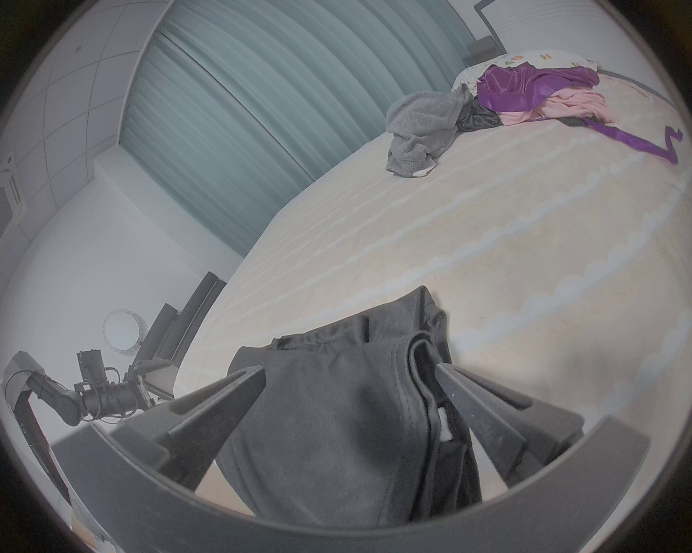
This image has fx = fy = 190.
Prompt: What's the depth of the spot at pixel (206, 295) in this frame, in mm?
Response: 1974 millimeters.

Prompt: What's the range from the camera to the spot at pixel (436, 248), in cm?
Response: 17.7 centimeters.

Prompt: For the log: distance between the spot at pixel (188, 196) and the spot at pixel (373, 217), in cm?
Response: 258.8 centimeters.

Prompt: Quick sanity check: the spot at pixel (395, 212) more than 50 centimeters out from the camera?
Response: No.

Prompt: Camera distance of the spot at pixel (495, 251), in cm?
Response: 13.1 centimeters.

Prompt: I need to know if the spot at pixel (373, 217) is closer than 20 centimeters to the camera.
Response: No.

